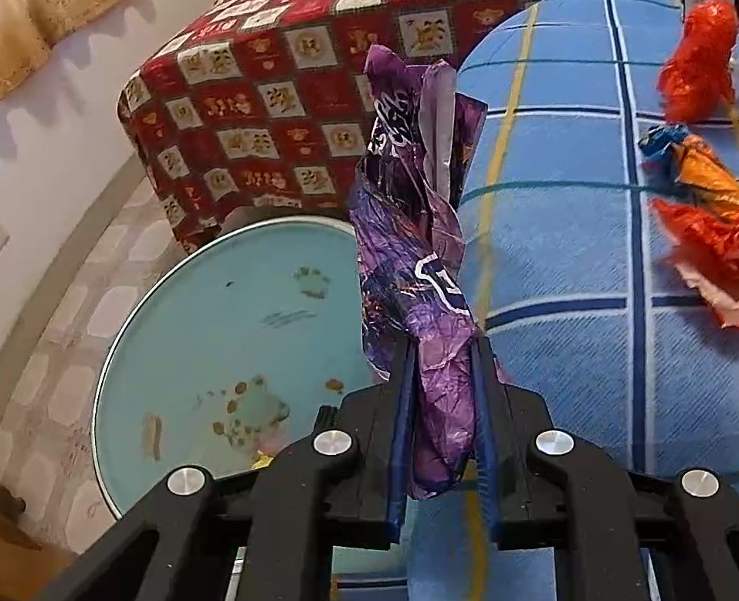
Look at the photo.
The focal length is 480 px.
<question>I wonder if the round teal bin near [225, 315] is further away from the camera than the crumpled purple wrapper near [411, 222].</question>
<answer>Yes</answer>
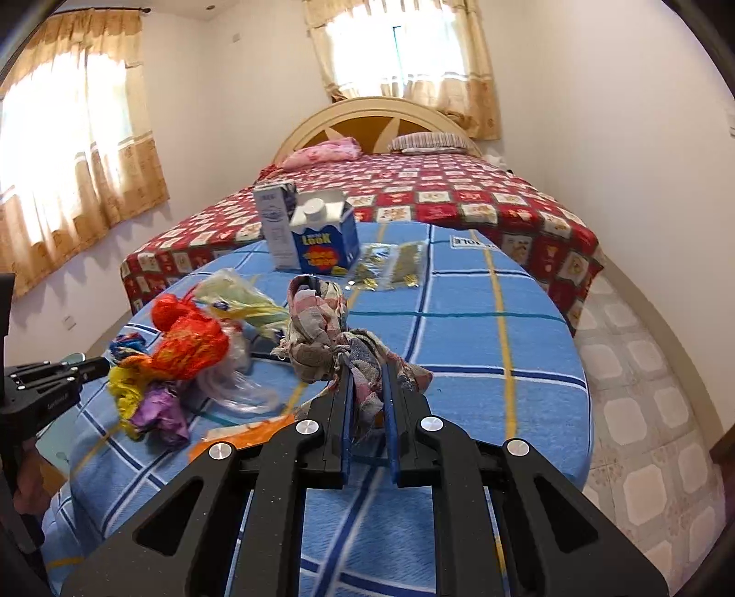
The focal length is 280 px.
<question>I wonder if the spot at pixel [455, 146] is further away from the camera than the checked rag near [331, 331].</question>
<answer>Yes</answer>
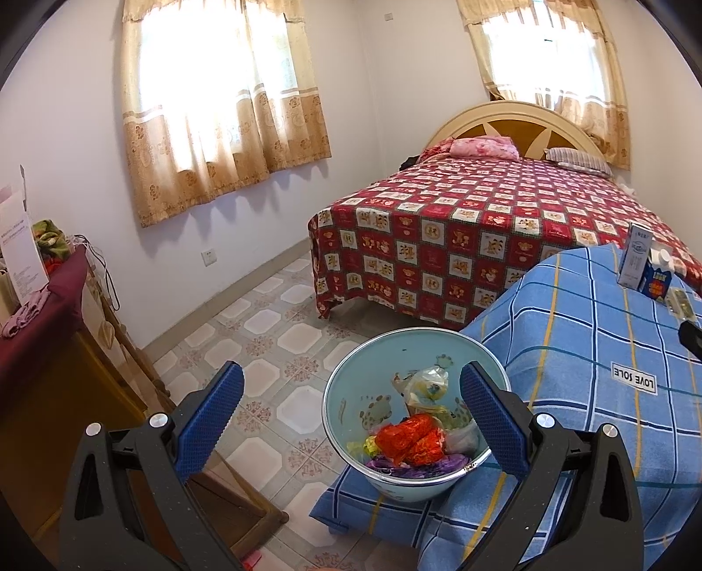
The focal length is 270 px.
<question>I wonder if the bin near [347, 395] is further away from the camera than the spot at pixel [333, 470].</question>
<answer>No</answer>
